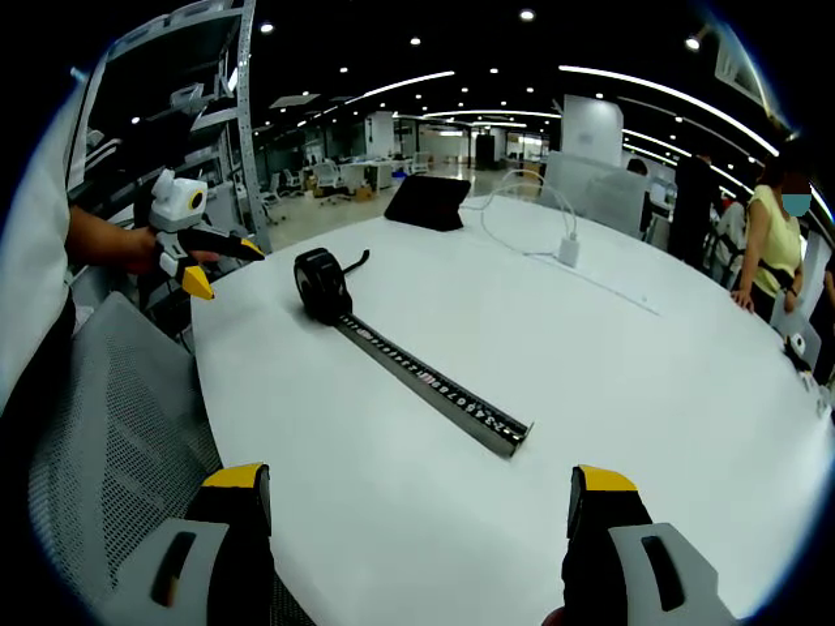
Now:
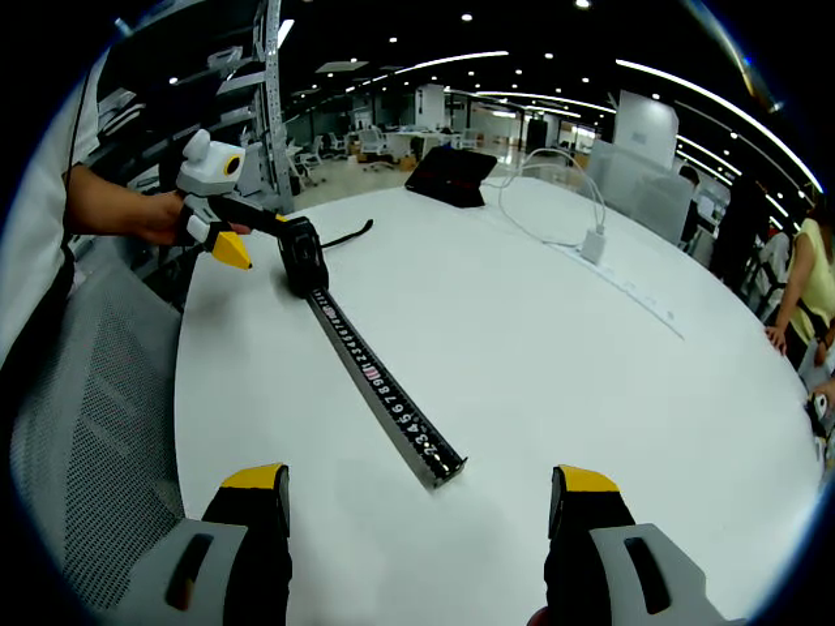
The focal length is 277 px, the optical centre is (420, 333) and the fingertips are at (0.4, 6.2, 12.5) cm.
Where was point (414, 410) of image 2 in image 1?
[475, 400]
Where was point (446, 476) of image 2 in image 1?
[519, 443]
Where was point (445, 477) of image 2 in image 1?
[518, 444]
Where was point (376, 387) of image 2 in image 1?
[437, 389]
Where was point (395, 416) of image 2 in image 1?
[462, 408]
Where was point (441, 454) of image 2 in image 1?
[509, 427]
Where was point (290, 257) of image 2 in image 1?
[316, 286]
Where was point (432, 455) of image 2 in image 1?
[502, 431]
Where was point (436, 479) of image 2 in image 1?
[512, 447]
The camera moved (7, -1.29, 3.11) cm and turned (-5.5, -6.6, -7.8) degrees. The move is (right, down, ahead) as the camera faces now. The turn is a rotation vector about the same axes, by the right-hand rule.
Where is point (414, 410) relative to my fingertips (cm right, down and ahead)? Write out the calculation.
Same point in image 1: (475, 400)
Lens distortion: small
With the camera's turn undone = (475, 400) rotated by (5.5, 6.6, 7.8) degrees = (500, 383)
Disparity in x = 500 - 414 = 86 px
Pixels from centre = 500 - 420 = 80 px
Depth = (focal length * move right - pixels from centre * move ahead) / disparity = (277 * 7 - 80 * 3.11) / 86 = (1939 - 248.8) / 86 = 1690.2 / 86 = 19.7 cm
Right of the camera = (x - centre x) * depth / focal length = (414 - 420) * 19.7 / 277 = -0.4 cm
Down from the camera = (y - centre y) * depth / focal length = (410 - 333) * 19.7 / 277 = 5.5 cm
Offset = (right, down, depth) - fingertips = (-0.4, 5.5, 19.7) - (0.4, 6.2, 12.5) = (-0.8, -0.7, 7.2) cm
Between the fingers? no
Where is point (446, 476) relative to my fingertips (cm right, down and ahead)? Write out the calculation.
Same point in image 1: (519, 443)
Lens distortion: too large to triangulate
Depth: about 15.5 cm
Right of the camera: about 1.6 cm
Down from the camera: about 8.9 cm
Offset = (right, down, depth) - fingertips = (1.6, 8.9, 15.5) - (0.4, 6.2, 12.5) = (1.2, 2.7, 3.0) cm
Between the fingers? no
